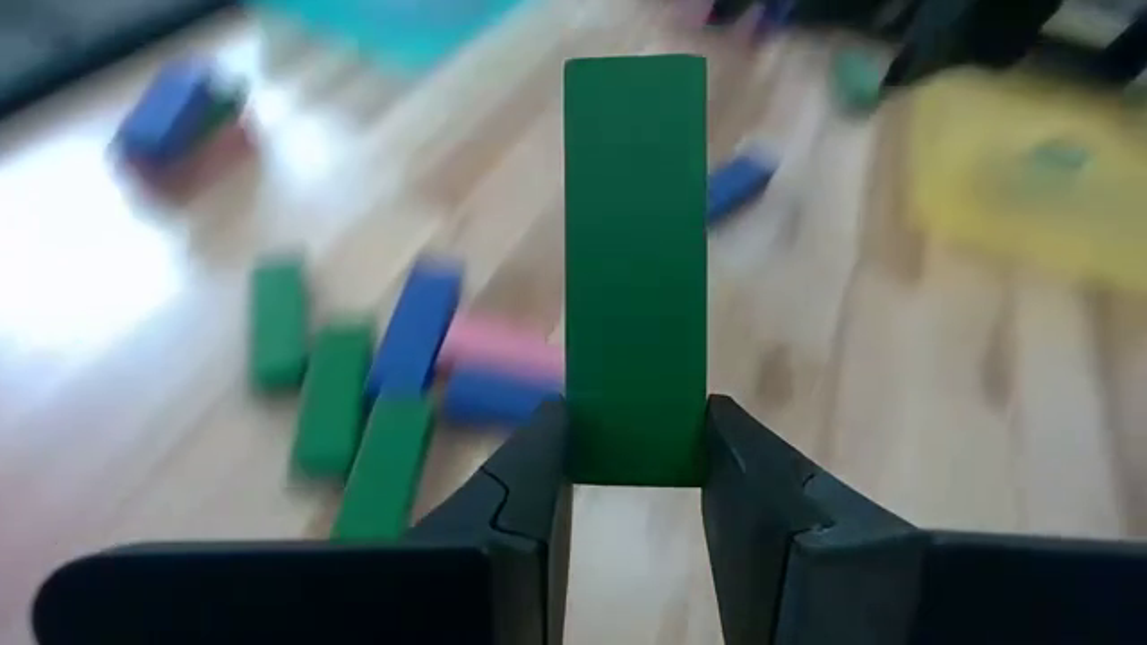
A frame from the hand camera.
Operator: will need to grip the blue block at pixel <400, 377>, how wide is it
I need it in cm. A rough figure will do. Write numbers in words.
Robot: three centimetres
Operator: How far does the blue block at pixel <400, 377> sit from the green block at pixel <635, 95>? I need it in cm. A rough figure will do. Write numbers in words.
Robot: eighteen centimetres
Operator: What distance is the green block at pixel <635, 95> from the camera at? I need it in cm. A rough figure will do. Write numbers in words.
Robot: ten centimetres
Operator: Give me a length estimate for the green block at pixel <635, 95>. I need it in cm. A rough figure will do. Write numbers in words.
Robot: seven centimetres
